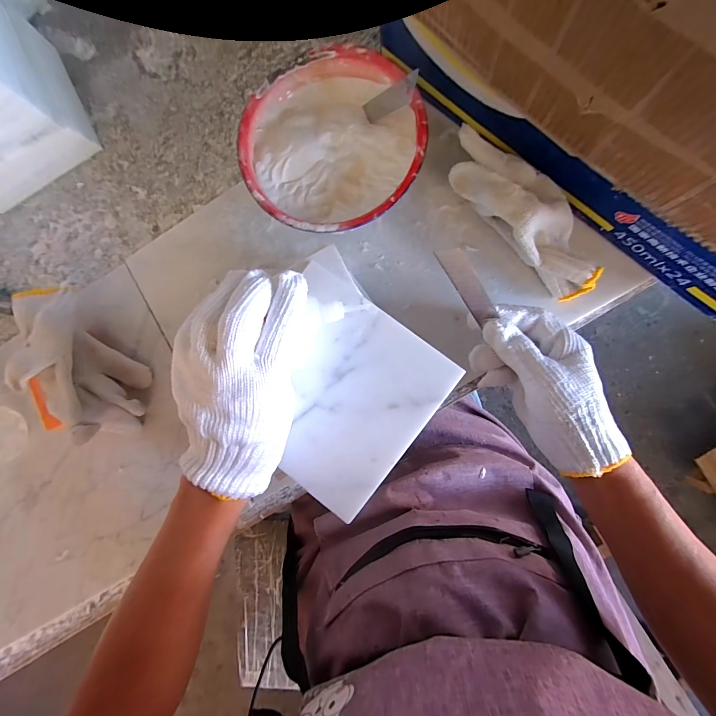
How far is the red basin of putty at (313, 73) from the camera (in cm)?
31.5
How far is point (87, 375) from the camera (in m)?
0.29
